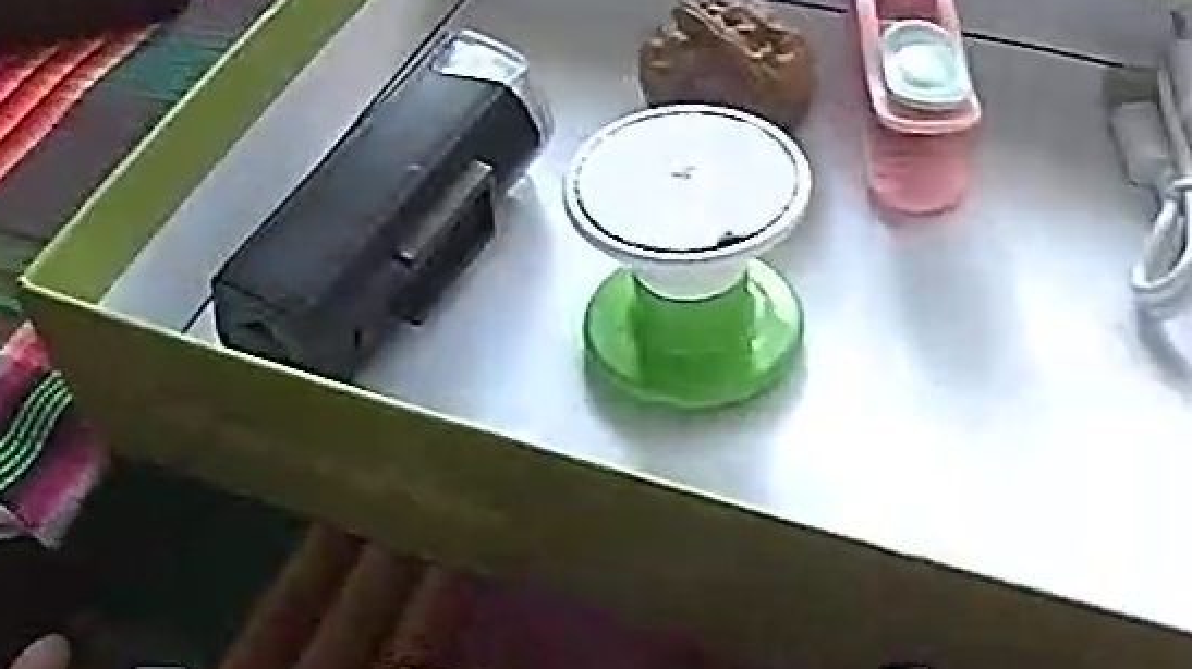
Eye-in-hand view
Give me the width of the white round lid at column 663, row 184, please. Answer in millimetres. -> Approx. 33 mm
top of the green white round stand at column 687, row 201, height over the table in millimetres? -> Approx. 34 mm
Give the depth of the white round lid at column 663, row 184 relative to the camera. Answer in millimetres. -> Approx. 181 mm
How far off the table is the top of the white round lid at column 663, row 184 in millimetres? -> Approx. 34 mm
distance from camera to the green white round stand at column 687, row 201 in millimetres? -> Approx. 178 mm
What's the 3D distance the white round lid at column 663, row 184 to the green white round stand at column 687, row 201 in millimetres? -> Approx. 5 mm
